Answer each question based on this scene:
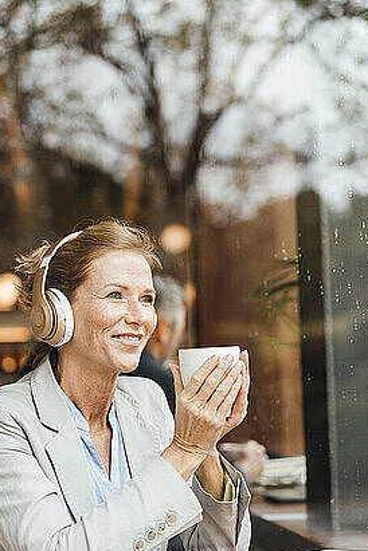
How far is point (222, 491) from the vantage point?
2019 mm

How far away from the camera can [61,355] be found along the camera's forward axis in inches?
82.3

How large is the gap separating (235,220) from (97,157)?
168 cm

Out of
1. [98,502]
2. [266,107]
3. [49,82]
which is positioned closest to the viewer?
[98,502]

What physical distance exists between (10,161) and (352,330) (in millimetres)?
4826

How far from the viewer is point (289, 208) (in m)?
5.01

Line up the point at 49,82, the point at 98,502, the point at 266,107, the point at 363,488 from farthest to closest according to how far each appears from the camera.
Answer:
the point at 49,82, the point at 266,107, the point at 363,488, the point at 98,502

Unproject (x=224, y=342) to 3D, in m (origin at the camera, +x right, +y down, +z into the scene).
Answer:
(0.27, 0.44, 6.79)

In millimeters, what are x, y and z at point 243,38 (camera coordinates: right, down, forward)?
(361, -1434, 6262)

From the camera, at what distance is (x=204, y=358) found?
1.75 meters

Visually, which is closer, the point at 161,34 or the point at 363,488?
the point at 363,488

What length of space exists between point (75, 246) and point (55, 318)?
18 cm

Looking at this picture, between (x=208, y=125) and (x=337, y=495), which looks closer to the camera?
(x=337, y=495)

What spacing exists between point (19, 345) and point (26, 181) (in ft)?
4.15

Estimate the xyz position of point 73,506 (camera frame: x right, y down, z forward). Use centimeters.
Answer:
(-20, 41, 185)

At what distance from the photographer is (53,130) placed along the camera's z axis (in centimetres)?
780

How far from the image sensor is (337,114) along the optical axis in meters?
3.66

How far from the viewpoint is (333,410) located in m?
3.58

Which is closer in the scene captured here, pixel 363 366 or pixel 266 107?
pixel 363 366

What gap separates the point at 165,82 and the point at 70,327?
18.0 feet

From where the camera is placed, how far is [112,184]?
790 cm

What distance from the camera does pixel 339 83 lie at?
3.66m

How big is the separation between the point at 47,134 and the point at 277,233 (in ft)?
9.89
